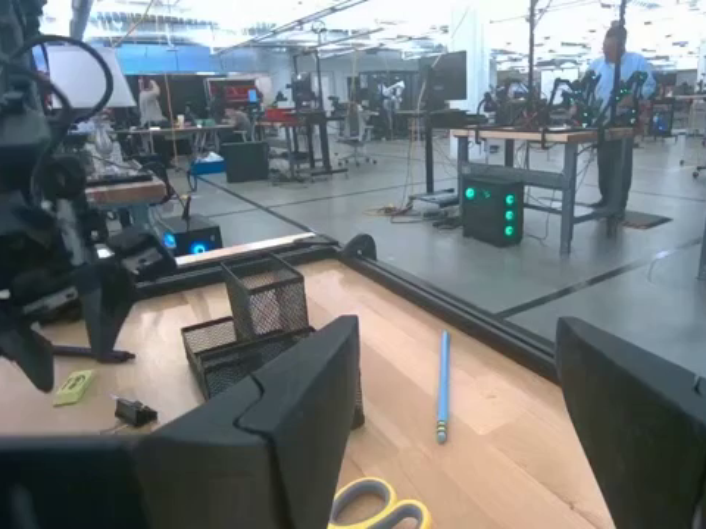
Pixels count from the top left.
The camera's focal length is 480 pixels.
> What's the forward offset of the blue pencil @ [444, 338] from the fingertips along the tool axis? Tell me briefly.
Approx. 36.3 cm.
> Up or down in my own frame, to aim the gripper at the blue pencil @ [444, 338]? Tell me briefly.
Go down.
